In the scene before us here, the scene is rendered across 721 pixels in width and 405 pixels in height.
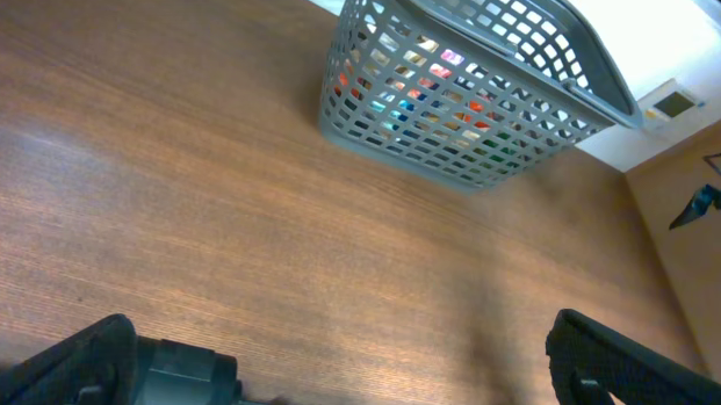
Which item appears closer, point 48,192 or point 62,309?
point 62,309

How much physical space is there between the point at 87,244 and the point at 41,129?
146 mm

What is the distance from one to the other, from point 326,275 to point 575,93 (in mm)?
375

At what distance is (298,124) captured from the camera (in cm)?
59.0

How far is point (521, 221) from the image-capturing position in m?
0.750

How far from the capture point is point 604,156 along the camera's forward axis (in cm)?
106.6

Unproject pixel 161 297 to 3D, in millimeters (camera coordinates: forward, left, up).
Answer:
(384, 203, -98)

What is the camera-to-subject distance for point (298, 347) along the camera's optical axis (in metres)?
0.426

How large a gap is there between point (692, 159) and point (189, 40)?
4.001 ft

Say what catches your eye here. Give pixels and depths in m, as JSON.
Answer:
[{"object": "small wall panel", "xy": [668, 105], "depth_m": 0.908}]

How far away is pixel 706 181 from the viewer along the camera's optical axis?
0.944 m

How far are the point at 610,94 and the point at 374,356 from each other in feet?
1.678

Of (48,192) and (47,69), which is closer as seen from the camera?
(48,192)

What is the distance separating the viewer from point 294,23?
2.314 ft

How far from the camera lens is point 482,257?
64.5 cm

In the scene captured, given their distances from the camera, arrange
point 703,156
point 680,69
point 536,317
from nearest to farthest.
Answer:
point 536,317 < point 680,69 < point 703,156

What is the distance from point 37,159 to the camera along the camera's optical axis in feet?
1.278

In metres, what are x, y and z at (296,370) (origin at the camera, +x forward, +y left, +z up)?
(0.412, 0.070, -0.185)
